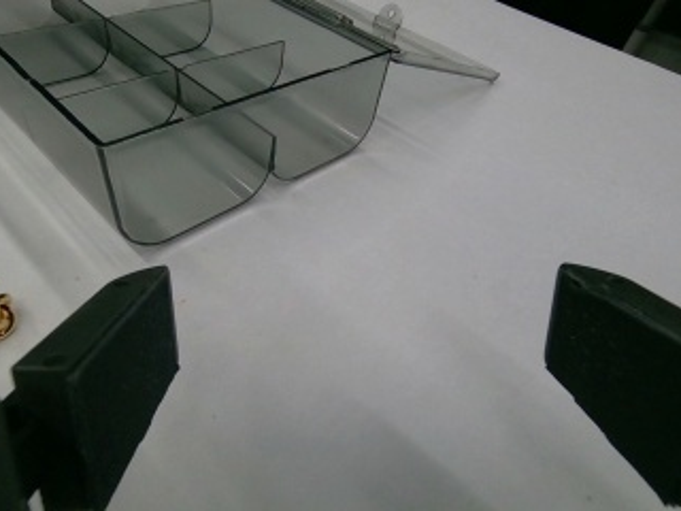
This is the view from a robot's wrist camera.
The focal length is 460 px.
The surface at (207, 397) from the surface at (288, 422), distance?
0.022 meters

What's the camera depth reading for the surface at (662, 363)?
0.070 meters

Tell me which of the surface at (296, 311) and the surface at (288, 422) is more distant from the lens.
The surface at (296, 311)

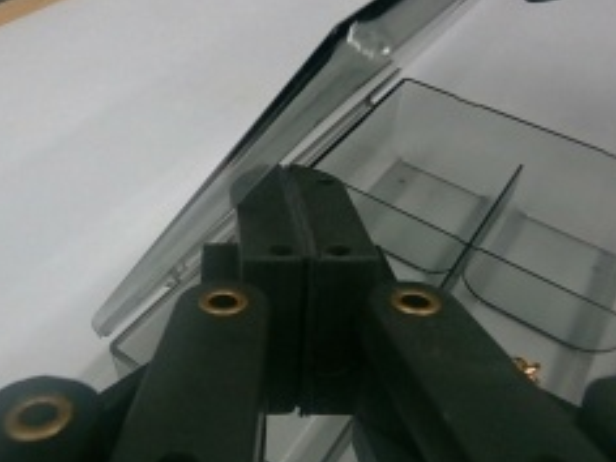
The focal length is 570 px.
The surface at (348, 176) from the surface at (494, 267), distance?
0.072 meters

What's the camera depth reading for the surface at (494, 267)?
0.237 meters

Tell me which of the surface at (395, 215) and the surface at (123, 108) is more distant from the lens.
The surface at (123, 108)

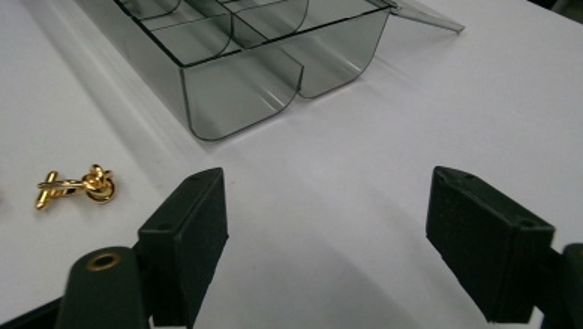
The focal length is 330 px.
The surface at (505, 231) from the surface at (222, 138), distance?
0.118 meters

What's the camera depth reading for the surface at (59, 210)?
0.120 meters

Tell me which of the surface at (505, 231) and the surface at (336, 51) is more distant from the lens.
The surface at (336, 51)

